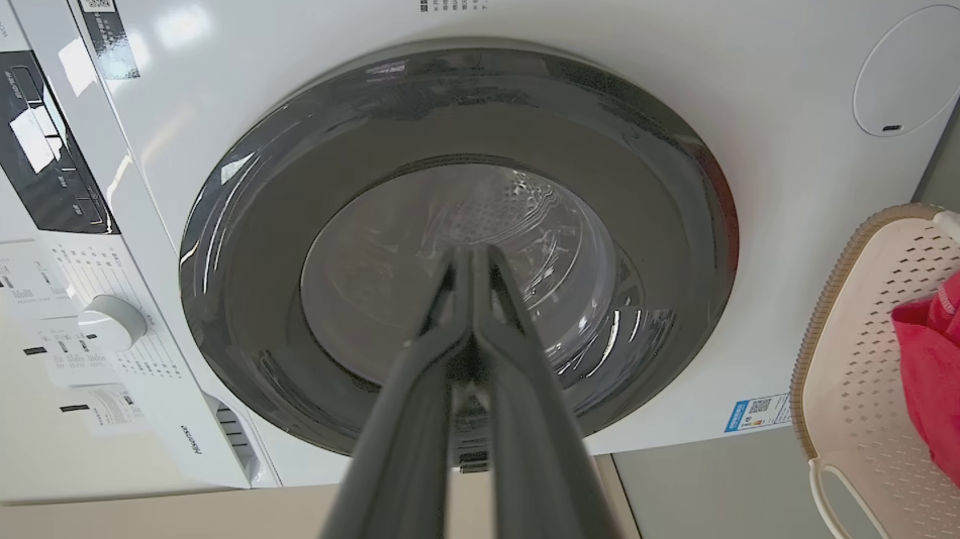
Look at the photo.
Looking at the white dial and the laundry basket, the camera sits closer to the laundry basket.
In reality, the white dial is five centimetres wide.
